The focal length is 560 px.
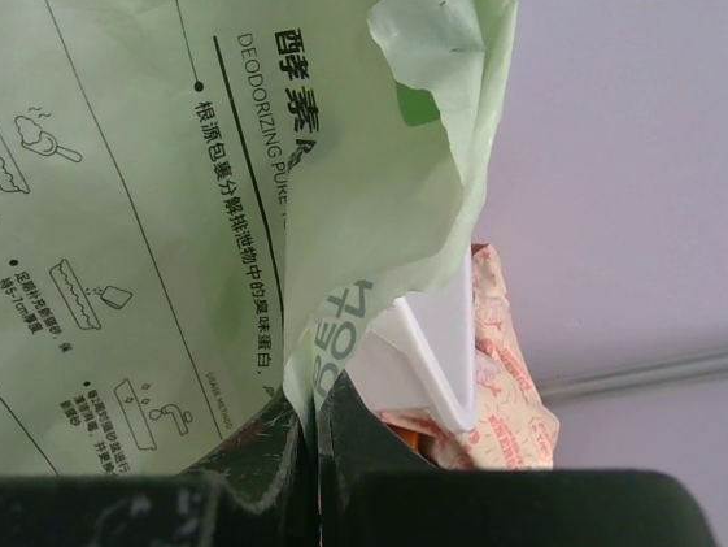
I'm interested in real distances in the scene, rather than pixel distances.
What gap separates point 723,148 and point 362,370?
536 millimetres

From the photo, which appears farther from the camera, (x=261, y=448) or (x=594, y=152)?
(x=594, y=152)

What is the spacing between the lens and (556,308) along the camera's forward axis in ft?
2.602

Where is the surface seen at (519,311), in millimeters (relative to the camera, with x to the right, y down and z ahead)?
(220, 54, 806)

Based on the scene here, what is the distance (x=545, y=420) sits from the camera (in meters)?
0.577

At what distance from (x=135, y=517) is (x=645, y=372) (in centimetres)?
90.0

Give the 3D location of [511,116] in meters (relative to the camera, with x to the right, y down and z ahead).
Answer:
(0.165, -0.175, 0.643)

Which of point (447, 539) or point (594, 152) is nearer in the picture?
point (447, 539)

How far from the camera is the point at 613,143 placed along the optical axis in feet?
2.123

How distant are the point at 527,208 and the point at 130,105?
629 millimetres

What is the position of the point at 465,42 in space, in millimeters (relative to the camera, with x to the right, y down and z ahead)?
(18, -40, 100)

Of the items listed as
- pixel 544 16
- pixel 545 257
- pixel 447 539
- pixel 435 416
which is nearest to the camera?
pixel 447 539

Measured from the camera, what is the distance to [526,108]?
63.6cm

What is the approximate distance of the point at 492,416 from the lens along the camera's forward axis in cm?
52.6

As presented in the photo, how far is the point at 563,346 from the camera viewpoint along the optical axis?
32.73 inches

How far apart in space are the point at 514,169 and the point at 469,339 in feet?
1.096

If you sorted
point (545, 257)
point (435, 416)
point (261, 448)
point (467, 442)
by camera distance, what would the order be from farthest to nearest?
point (545, 257), point (467, 442), point (435, 416), point (261, 448)

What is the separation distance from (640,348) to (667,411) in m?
0.091

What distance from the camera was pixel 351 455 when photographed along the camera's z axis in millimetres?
82

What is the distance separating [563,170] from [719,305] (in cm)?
29.5

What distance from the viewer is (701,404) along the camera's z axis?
77.0 cm

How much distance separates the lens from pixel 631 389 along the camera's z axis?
0.827 m
